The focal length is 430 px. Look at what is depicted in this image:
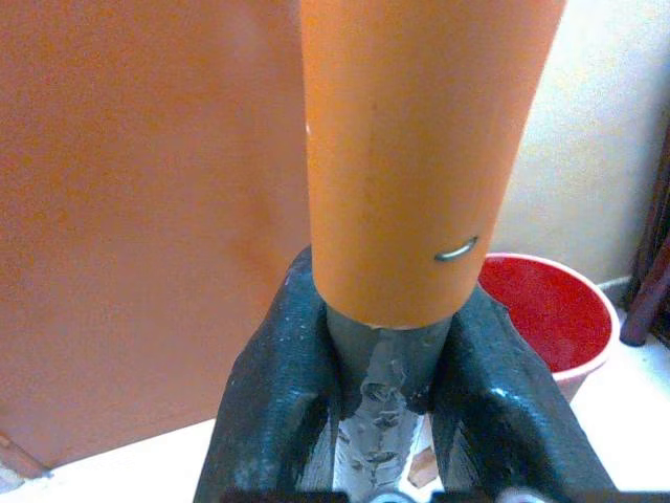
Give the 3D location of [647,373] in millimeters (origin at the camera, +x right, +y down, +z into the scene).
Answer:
(649, 256, 900)

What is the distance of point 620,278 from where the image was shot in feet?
3.098

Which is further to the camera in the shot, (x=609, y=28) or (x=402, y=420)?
(x=609, y=28)

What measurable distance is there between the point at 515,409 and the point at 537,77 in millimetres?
45

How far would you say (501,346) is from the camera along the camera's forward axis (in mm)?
63

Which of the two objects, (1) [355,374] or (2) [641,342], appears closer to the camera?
(1) [355,374]

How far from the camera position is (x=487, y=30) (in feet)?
0.162

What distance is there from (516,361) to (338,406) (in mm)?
30

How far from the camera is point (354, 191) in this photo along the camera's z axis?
6.1 cm

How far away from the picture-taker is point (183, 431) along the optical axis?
922mm

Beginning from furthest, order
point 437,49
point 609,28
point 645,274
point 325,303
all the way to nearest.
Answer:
point 645,274 > point 609,28 > point 325,303 > point 437,49

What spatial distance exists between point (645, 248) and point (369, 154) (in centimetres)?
96.0

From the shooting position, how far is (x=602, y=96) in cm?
69.4

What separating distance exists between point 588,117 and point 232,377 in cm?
81.5

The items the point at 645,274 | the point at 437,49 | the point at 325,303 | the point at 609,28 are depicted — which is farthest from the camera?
the point at 645,274

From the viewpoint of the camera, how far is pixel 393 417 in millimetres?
76

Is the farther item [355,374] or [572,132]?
[572,132]

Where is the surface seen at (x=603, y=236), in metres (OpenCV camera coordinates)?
(0.542, -0.032, 0.877)

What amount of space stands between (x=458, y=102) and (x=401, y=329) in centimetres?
3.2

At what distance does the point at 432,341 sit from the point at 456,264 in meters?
0.014

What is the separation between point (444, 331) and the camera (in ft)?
0.217

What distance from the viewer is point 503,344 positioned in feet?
0.209

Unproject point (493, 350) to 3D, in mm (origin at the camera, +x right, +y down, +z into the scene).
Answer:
(23, 14, 63)
